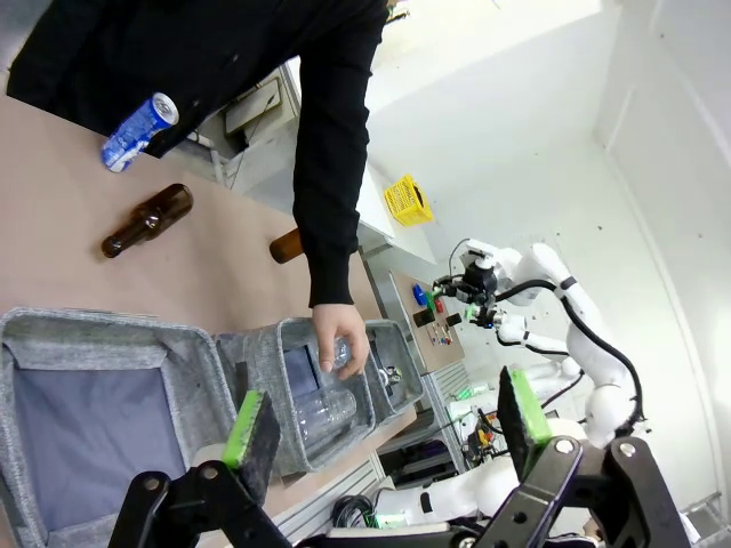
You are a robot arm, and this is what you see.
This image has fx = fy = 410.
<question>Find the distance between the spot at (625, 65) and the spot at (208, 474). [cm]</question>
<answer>298</answer>
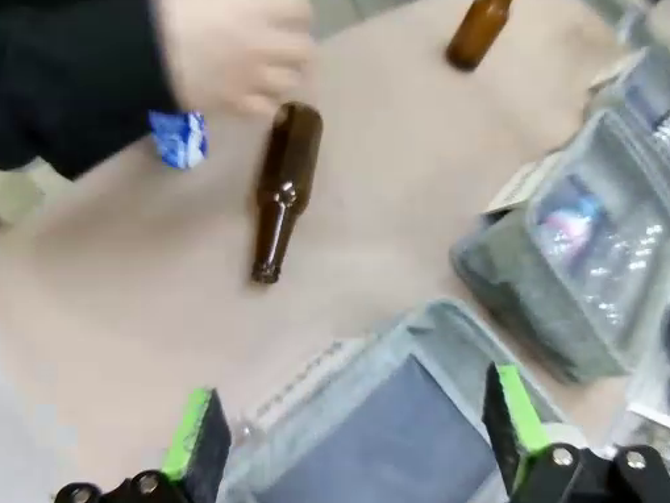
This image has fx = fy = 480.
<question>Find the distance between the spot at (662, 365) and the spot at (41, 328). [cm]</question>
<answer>94</answer>
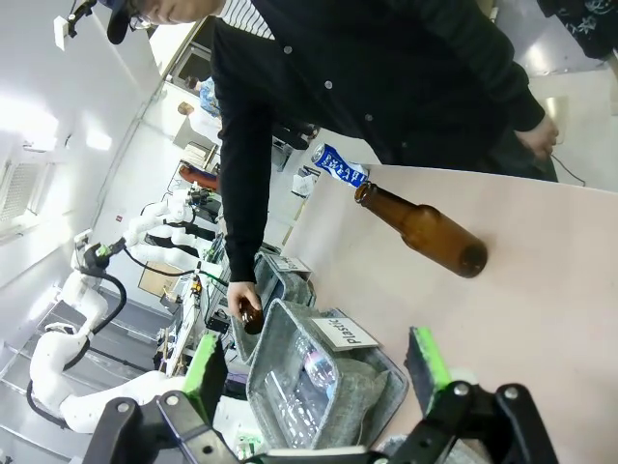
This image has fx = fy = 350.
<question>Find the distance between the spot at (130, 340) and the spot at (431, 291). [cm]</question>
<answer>529</answer>
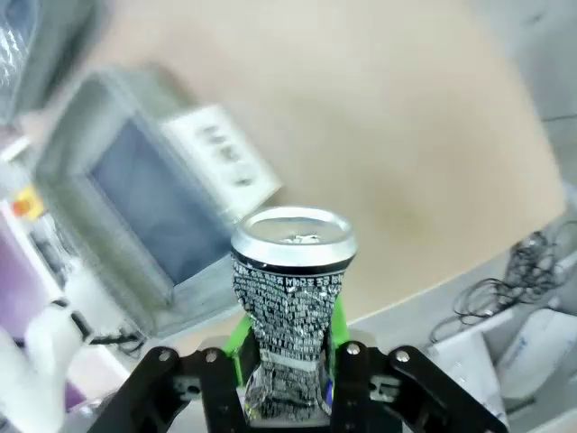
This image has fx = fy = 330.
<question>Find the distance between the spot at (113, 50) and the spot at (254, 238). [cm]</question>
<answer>37</answer>
